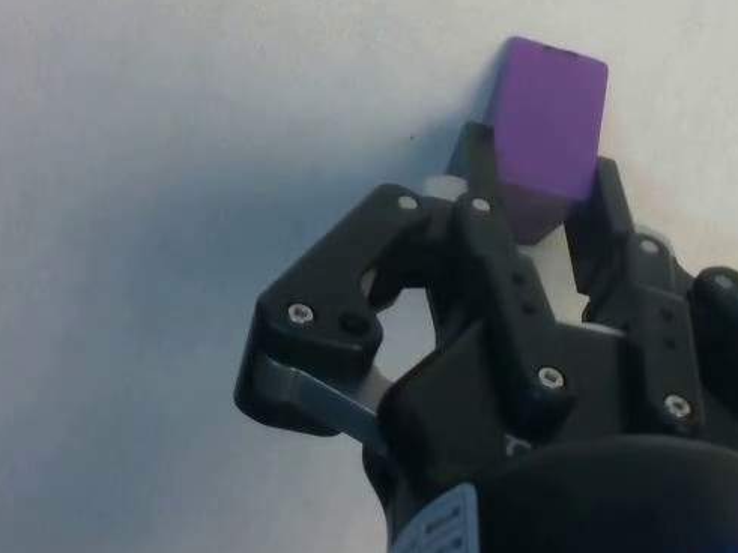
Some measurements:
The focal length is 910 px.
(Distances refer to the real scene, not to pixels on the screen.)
distance from the spot at pixel <26, 307> to the spot at pixel <102, 12>? Answer in a sentence. -> The straight-line distance between the spot at pixel <26, 307> and the spot at pixel <102, 12> is 10.1 cm.
Does the spot at pixel <20, 346> lie beyond 60 cm of the camera? Write 1 for yes and 0 for no. -> 0
Any idea how far the spot at pixel <316, 169> is from the spot at pixel <143, 178>? Answer in a sentence. -> Measured in 3D, the distance from the spot at pixel <316, 169> to the spot at pixel <143, 178> is 5.2 cm.
Would the spot at pixel <102, 12> be farther from the viewpoint than the spot at pixel <26, 307>? Write 1 for yes and 0 for no. -> 0
